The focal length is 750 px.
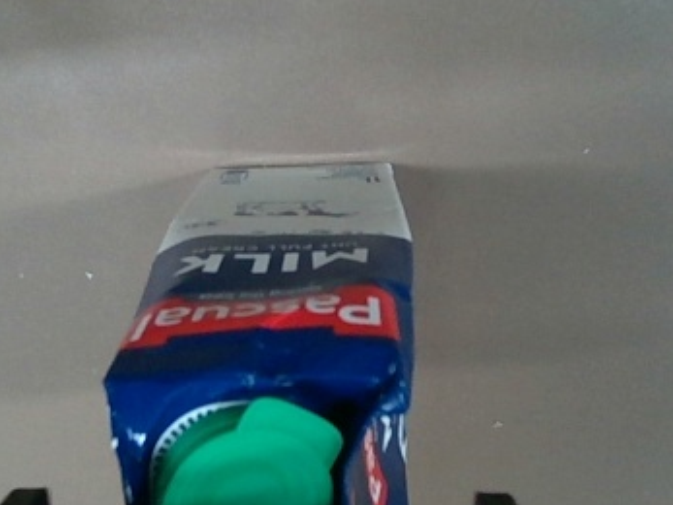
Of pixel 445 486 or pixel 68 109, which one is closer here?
pixel 68 109

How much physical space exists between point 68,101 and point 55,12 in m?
0.034

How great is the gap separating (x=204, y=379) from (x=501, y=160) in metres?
0.206

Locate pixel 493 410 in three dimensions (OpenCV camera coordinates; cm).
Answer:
(7.1, 7.2, 34.5)

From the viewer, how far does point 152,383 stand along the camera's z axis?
13.3cm

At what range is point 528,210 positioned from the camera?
0.315 meters

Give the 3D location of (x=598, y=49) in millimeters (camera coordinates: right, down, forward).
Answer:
(101, -79, 295)

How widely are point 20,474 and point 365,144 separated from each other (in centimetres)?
22.7

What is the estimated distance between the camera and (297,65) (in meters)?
0.295

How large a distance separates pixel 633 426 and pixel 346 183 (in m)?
0.185

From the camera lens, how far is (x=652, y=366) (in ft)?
1.113

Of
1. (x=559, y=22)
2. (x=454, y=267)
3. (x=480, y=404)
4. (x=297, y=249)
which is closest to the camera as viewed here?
(x=297, y=249)

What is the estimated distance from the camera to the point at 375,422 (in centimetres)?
13.8

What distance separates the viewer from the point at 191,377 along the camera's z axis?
13.3 cm

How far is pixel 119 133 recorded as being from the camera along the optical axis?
30.2 centimetres

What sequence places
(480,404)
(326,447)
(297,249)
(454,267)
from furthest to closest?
(480,404) → (454,267) → (297,249) → (326,447)

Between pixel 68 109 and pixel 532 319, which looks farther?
pixel 532 319

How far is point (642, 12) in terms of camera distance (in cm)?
29.1

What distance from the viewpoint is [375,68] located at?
296mm

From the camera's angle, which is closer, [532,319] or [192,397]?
[192,397]

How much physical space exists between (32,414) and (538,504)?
0.243 metres

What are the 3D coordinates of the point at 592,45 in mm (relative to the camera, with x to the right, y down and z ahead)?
(99, -80, 294)

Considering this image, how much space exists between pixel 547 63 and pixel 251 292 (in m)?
0.181
